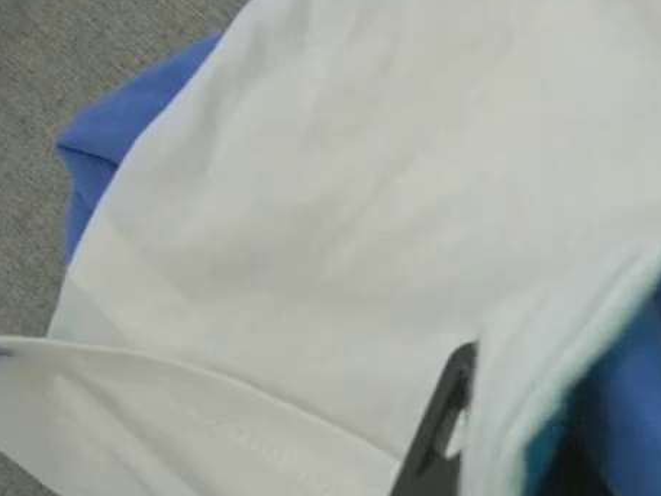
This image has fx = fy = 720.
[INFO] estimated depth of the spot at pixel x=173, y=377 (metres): 0.194
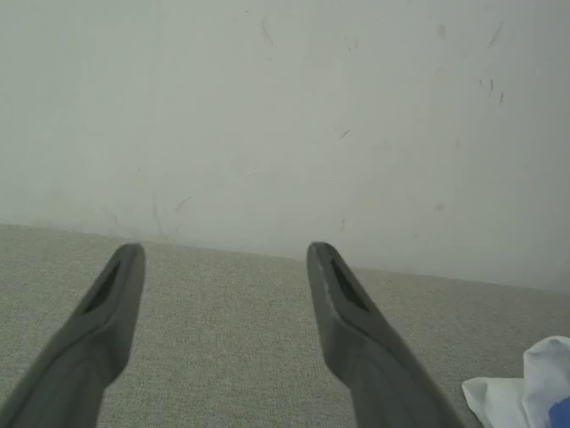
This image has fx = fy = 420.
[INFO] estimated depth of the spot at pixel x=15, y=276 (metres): 0.331
